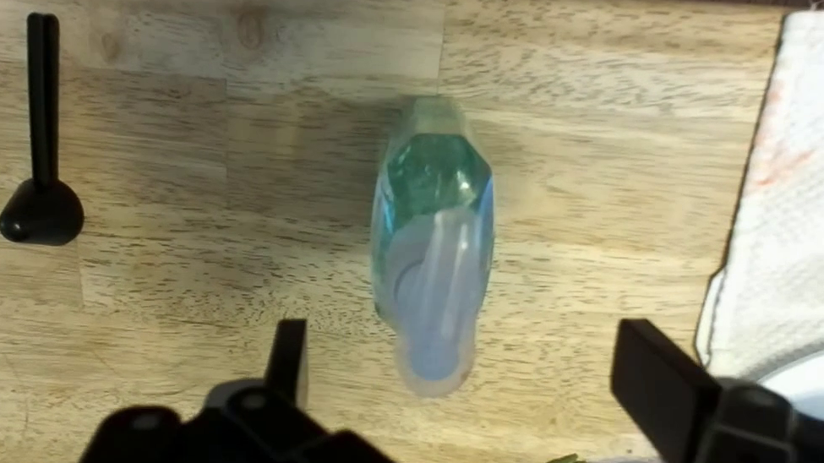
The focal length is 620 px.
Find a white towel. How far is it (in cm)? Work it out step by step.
Pixel: (817, 173)
Opposite edges: (789, 14), (789, 353)
Span in the image = 353 − 14 = 339 px
Physical span ≈ 15.9 cm
Distance = focal length × physical span ÷ span in the image = 620 × 15.9 ÷ 339 = 29.1 cm
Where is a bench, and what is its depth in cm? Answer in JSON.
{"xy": [184, 214], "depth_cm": 31.8}
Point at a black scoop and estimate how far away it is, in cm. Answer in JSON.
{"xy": [45, 130], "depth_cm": 30.3}
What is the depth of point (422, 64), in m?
0.28
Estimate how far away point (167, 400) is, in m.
0.36
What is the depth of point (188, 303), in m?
0.34
